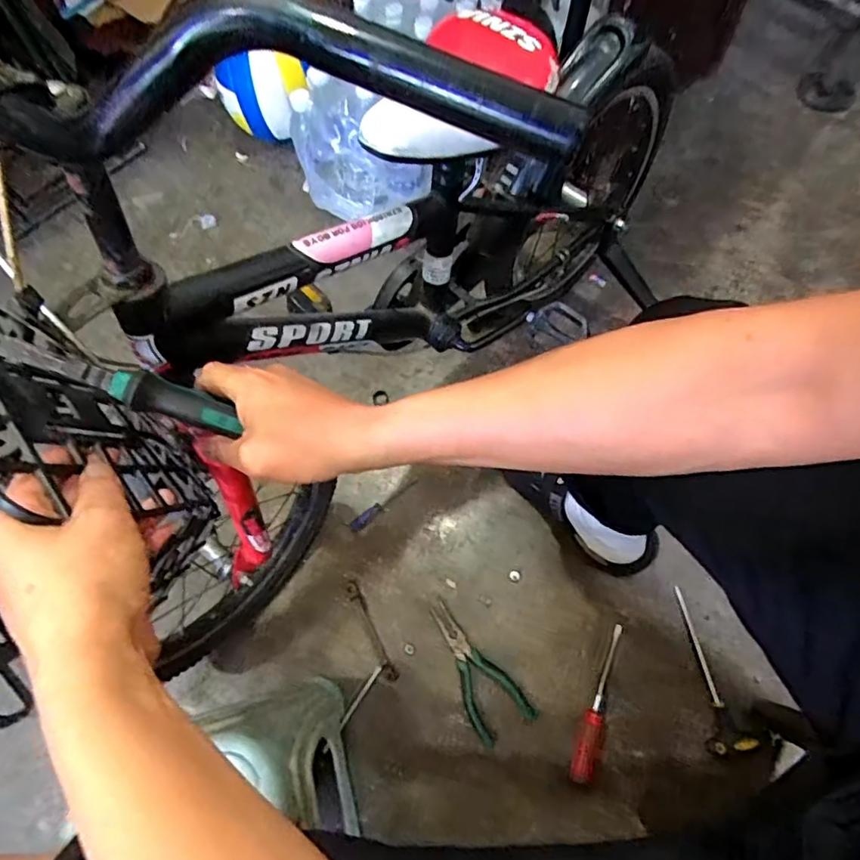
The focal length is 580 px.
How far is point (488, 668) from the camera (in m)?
0.783
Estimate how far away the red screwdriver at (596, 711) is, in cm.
75.4
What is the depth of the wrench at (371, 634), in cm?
82.4
